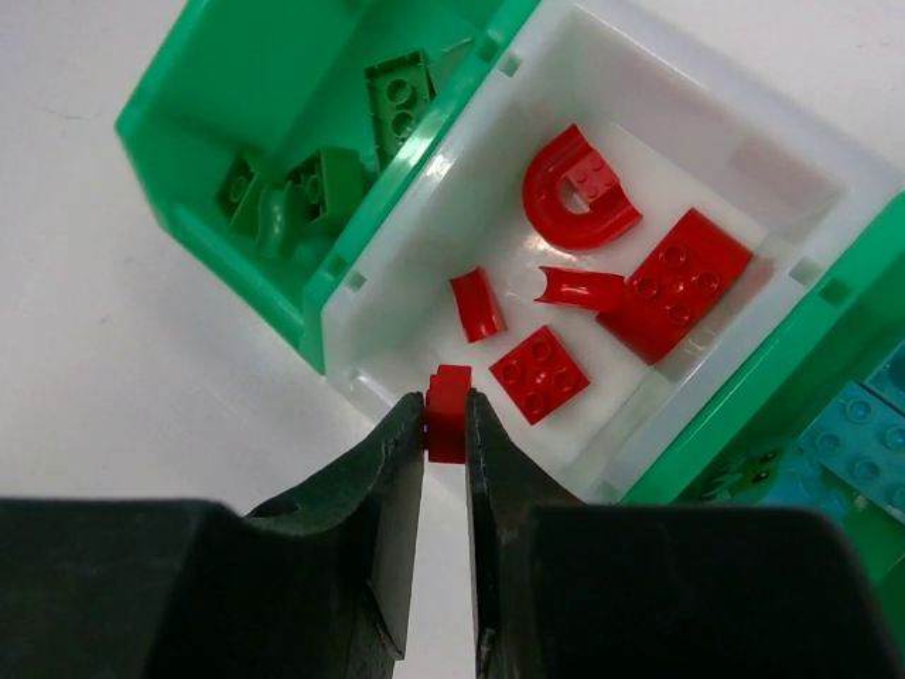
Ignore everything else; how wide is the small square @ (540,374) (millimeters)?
About 32 mm across.
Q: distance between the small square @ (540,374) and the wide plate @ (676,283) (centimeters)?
It's about 6.6 cm.
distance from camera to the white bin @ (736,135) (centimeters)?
The camera is 17.6 cm from the white bin @ (736,135).
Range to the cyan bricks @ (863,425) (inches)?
Roughly 8.0 in.
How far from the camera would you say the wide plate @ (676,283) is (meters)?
Looks like 0.224 m.
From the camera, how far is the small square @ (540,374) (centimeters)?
That's 23.8 cm.
